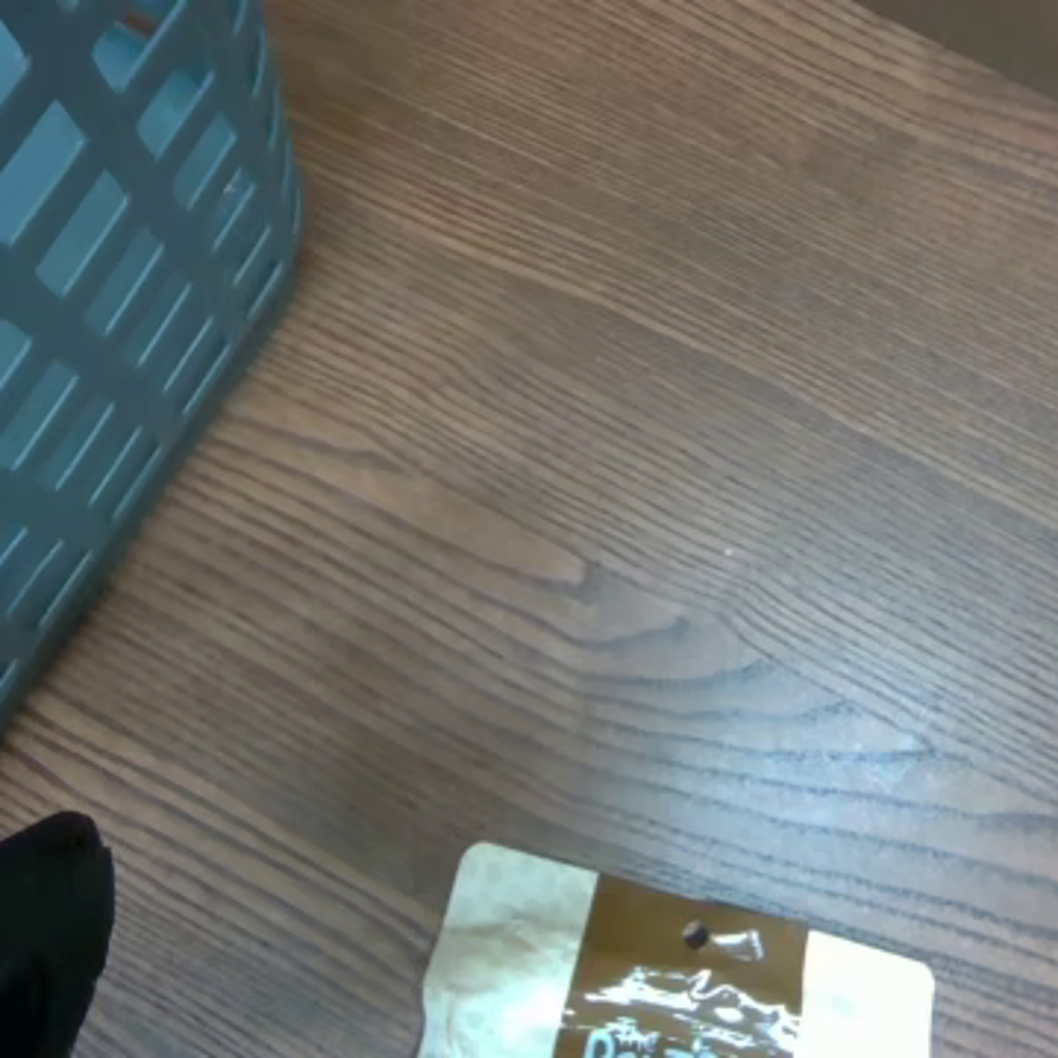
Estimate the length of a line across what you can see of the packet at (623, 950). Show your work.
True size ≈ 14.1 cm
Endpoints: (436, 950), (880, 950)
Size in pixels = 880 − 436 = 444 px
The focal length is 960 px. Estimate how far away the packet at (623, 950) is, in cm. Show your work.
Depth = focal length × true size ÷ size in pixels = 960 × 14.1 ÷ 444 = 30.5 cm
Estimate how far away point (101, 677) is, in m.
0.312
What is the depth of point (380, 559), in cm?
32.6
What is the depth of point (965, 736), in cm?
32.4
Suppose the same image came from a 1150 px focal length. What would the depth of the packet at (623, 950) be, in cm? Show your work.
Depth = focal length × true size ÷ size in pixels = 1150 × 14.1 ÷ 444 = 36.5 cm
